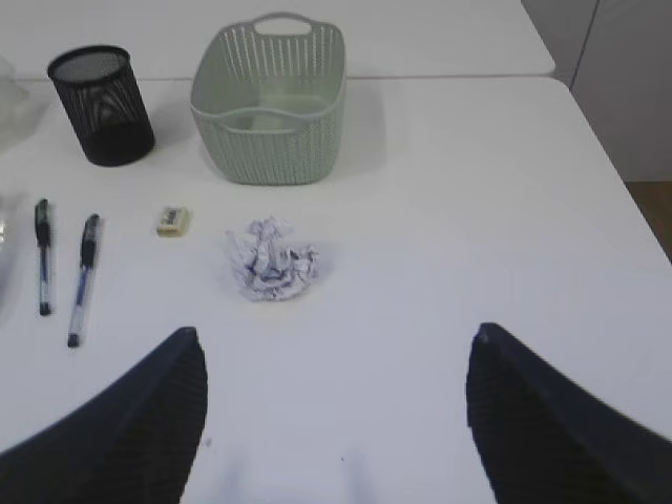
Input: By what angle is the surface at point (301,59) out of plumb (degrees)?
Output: 9 degrees
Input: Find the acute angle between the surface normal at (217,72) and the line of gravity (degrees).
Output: 84 degrees
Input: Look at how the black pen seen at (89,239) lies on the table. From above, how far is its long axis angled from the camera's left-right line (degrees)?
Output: 78 degrees
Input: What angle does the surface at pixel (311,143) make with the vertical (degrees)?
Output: 12 degrees
